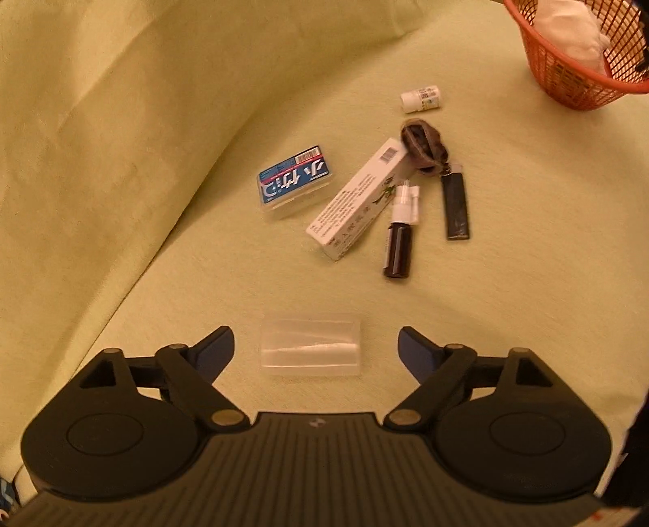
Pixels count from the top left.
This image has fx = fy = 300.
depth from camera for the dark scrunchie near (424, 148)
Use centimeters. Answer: 25.3
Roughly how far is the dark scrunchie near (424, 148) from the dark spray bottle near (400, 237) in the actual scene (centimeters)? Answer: 9.0
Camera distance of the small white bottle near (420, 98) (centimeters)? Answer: 29.7
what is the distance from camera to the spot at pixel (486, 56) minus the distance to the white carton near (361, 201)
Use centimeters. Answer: 8.2
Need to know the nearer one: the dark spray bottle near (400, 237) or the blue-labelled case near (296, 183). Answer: dark spray bottle
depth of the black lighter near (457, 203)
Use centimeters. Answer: 24.1
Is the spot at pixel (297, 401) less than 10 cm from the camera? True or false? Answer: False
